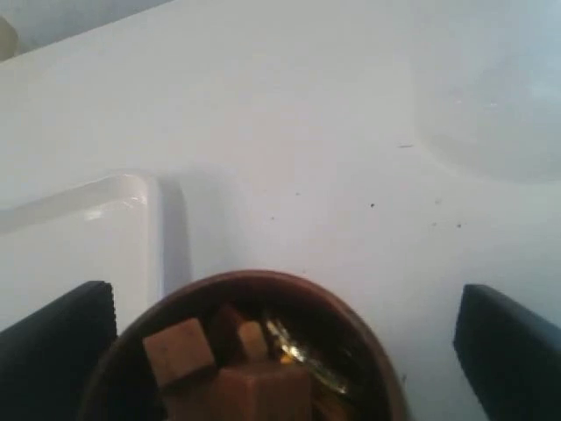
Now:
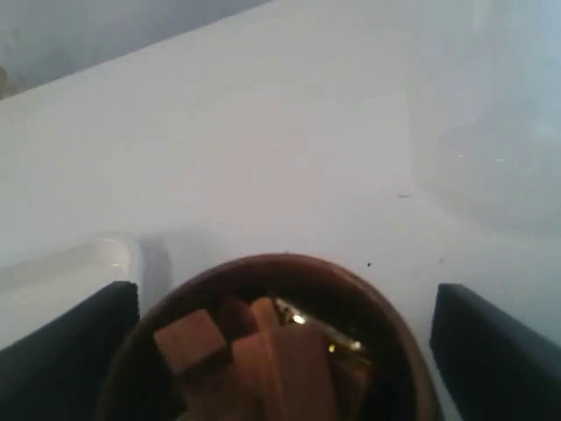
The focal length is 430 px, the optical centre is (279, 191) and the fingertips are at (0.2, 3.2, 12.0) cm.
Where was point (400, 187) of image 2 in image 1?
[402, 137]
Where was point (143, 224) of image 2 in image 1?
[158, 166]
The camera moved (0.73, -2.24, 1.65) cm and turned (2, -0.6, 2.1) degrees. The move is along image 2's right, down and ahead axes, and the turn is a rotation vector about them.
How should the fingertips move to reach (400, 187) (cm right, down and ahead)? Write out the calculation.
In image 1: (402, 137)
Lens distortion: small
Without the rotation = (402, 137) rotated by (-2, 0.6, -2.1) degrees = (405, 148)
Shift in y = 148 − 187 = -39 px
Pixels from centre = 148 − 191 = -43 px
Depth = (focal length × move down − pixels from centre × move ahead) ÷ shift = (430 × (-2.24) − (-43) × 1.65) ÷ (-39) = (-963.2 − (-70.95)) ÷ (-39) = -892.25 ÷ (-39) = 22.9 cm
Right of the camera = (x − centre x) × depth ÷ focal length = (400 − 279) × 22.9 ÷ 430 = 6.4 cm
Down from the camera = (y − centre y) × depth ÷ focal length = (187 − 191) × 22.9 ÷ 430 = -0.2 cm
From the fingertips = (right, down, depth) − fingertips = (6.4, -0.2, 22.9) − (0.2, 3.2, 12.0) = (6.2, -3.4, 10.9) cm
Is that point where the fingertips would close? no
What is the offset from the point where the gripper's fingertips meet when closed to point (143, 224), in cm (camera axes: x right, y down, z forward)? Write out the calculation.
In image 1: (158, 166)
Lens distortion: small
Without the rotation = (158, 166) rotated by (-2, 0.6, -2.1) degrees = (162, 185)
Shift in y = 185 − 224 = -39 px
Pixels from centre = 185 − 191 = -6 px
Depth = (focal length × move down − pixels from centre × move ahead) ÷ shift = (430 × (-2.24) − (-6) × 1.65) ÷ (-39) = (-963.2 − (-9.9)) ÷ (-39) = -953.3 ÷ (-39) = 24.4 cm
Right of the camera = (x − centre x) × depth ÷ focal length = (143 − 279) × 24.4 ÷ 430 = -7.7 cm
Down from the camera = (y − centre y) × depth ÷ focal length = (224 − 191) × 24.4 ÷ 430 = 1.9 cm
From the fingertips = (right, down, depth) − fingertips = (-7.7, 1.9, 24.4) − (0.2, 3.2, 12.0) = (-7.9, -1.3, 12.4) cm
Is that point where the fingertips would close? no
